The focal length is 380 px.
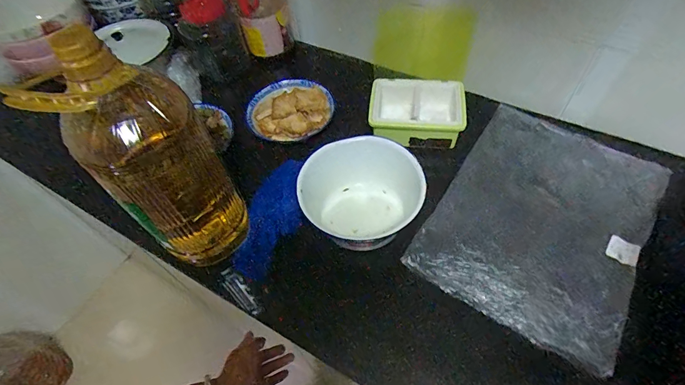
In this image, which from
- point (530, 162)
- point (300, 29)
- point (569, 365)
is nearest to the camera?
point (569, 365)

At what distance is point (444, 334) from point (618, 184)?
39.0cm

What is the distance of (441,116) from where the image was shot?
2.310 ft

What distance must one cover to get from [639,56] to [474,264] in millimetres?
429

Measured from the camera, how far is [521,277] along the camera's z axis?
54.9 centimetres

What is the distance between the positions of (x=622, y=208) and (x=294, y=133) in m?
0.566

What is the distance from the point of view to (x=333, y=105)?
0.764m

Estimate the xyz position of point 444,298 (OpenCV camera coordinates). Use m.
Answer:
(0.148, 0.154, 0.545)

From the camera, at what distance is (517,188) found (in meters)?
0.635

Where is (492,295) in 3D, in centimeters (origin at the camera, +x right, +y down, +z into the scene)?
(21.3, 14.7, 53.6)

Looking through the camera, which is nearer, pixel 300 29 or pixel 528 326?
pixel 528 326

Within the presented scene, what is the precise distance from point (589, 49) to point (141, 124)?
0.694 metres

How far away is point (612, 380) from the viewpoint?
1.483 ft

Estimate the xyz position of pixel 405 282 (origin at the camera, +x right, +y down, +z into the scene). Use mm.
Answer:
(94, 136, 564)

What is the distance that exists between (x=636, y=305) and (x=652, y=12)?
16.87 inches

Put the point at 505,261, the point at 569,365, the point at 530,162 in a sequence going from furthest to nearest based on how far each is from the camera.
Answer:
the point at 530,162
the point at 505,261
the point at 569,365

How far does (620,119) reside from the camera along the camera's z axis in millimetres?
671

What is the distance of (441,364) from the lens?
1.739ft

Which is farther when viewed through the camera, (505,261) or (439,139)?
(439,139)

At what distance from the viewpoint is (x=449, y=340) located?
535 mm

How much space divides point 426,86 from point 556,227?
1.082 ft

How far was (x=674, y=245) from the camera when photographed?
0.535m

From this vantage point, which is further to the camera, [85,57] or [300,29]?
[300,29]
